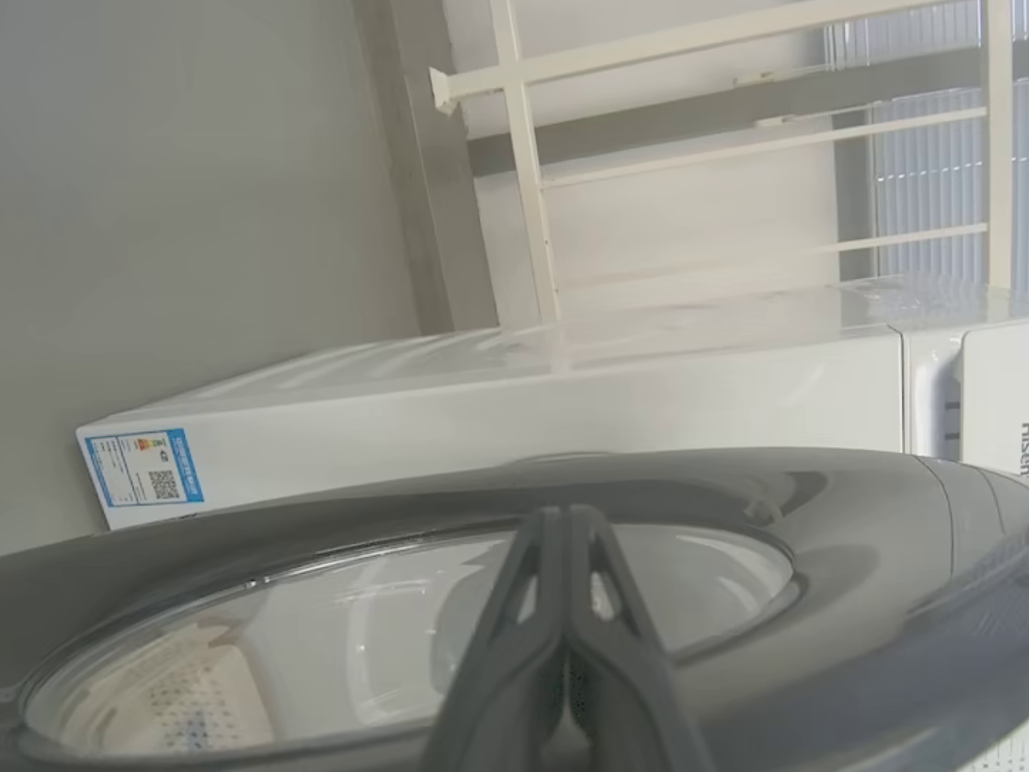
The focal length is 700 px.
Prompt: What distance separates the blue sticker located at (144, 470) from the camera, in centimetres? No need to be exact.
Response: 61 cm

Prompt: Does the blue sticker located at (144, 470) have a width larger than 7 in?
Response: Nope

